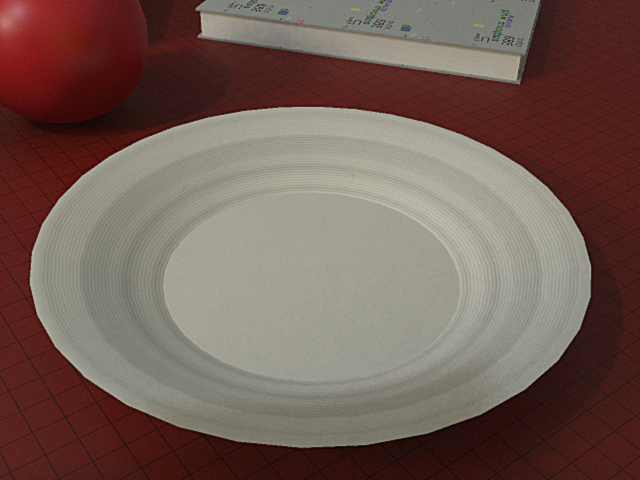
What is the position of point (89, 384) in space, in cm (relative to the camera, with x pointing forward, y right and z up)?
(22.6, -6.5, -4.1)

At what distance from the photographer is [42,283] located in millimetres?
229

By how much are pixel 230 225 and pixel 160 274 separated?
0.04m

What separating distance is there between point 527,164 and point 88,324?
0.629 ft

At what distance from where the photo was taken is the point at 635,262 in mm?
276

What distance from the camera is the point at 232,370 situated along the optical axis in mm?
224

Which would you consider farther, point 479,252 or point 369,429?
point 479,252

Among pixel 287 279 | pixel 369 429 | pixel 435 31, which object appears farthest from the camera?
pixel 435 31

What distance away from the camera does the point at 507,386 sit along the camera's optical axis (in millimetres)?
199

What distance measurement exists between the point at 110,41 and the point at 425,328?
0.17 metres

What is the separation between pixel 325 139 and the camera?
12.28 inches

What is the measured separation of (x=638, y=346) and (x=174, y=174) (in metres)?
0.17

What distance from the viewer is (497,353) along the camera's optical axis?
21.8 centimetres

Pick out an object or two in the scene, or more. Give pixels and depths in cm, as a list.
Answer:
- plate (310, 277): 26.0 cm

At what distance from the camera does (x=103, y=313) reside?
23.0cm

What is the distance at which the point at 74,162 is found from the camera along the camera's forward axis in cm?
32.3

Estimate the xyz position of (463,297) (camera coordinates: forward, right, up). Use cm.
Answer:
(25.2, 4.5, -1.8)

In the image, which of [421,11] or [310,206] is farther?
[421,11]
